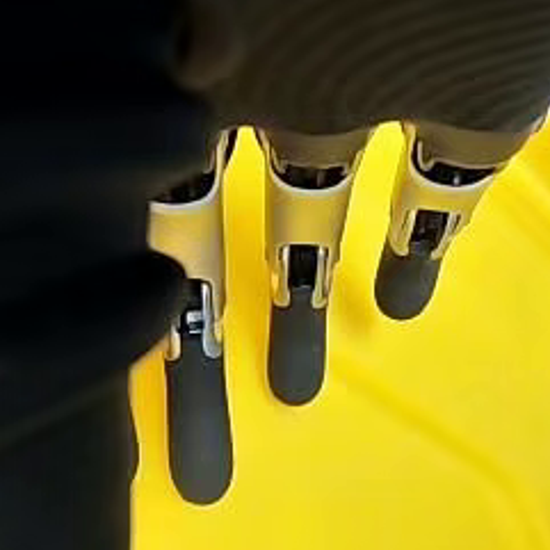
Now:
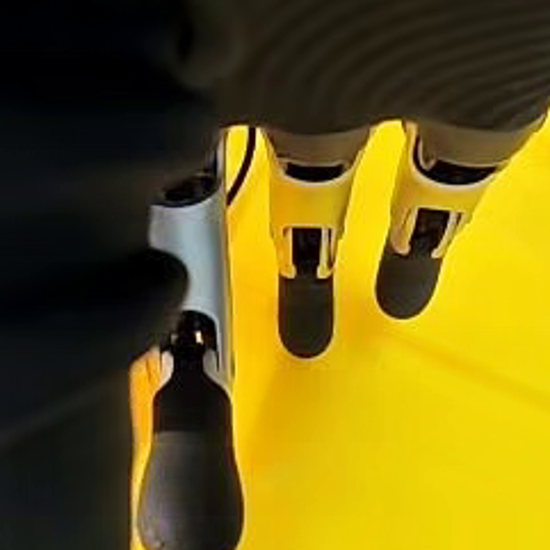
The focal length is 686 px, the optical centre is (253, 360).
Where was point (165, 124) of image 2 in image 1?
on the gripper
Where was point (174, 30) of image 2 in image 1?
on the gripper
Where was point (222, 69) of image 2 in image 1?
on the gripper
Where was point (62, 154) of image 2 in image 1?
on the gripper
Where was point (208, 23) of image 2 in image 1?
on the gripper
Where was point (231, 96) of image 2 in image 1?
on the gripper
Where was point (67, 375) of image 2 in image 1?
on the gripper
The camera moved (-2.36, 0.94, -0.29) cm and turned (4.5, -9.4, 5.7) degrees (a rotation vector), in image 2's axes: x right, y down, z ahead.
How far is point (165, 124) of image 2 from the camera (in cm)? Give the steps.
Same point in image 1: it moves with the camera, so can't triangulate
Depth by eye ≈ 5.2 cm
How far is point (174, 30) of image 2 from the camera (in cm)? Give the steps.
Same point in image 1: it moves with the camera, so can't triangulate
Depth by eye ≈ 5.1 cm
